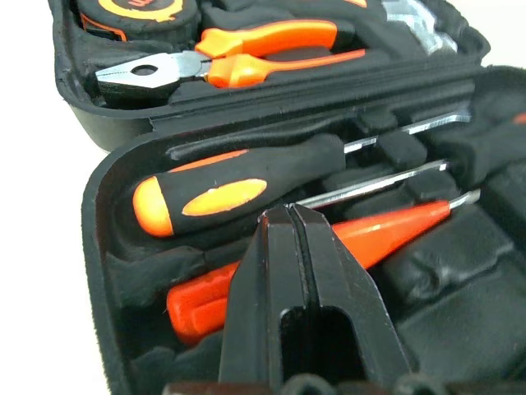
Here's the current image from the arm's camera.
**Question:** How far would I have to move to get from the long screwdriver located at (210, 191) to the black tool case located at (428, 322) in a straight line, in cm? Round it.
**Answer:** ~9 cm.

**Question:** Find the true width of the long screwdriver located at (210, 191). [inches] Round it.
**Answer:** ~1 in.

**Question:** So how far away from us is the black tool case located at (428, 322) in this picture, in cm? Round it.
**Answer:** ~11 cm.

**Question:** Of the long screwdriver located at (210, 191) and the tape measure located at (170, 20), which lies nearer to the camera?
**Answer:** The long screwdriver.

